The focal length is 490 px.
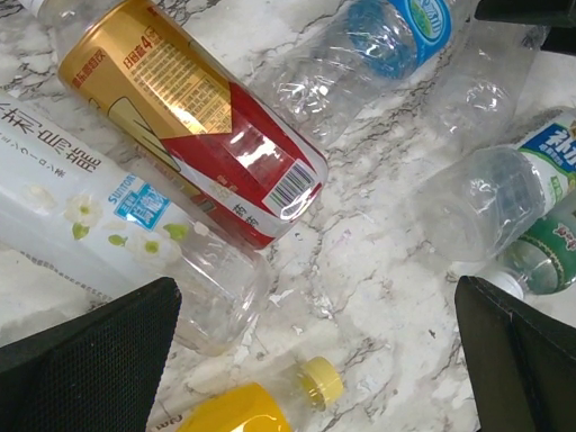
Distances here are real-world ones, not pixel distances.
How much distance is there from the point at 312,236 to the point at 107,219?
0.145 m

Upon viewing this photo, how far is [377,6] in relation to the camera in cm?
31.3

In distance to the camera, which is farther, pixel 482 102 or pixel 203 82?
pixel 482 102

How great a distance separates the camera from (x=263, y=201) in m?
0.261

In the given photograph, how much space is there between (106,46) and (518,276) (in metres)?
0.311

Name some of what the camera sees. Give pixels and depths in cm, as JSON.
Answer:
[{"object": "white-labelled bottle", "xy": [48, 192], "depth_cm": 23.1}, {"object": "marble", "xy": [317, 299], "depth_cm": 33.9}]

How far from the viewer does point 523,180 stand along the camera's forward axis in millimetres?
336

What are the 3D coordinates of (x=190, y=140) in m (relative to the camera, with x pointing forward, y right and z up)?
(0.254, -0.048, 0.038)

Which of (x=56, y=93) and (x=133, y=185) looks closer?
(x=133, y=185)

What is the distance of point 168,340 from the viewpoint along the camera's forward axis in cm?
14.5

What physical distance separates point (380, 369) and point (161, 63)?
25.0cm

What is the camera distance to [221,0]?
1.090 ft

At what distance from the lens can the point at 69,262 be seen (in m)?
0.239

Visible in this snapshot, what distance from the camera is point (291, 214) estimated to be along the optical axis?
0.266 m

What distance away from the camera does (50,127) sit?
24.6 cm

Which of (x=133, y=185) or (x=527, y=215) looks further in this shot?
(x=527, y=215)

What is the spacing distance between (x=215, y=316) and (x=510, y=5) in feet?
0.942

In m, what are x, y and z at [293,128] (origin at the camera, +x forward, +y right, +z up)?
(0.280, 0.004, 0.049)
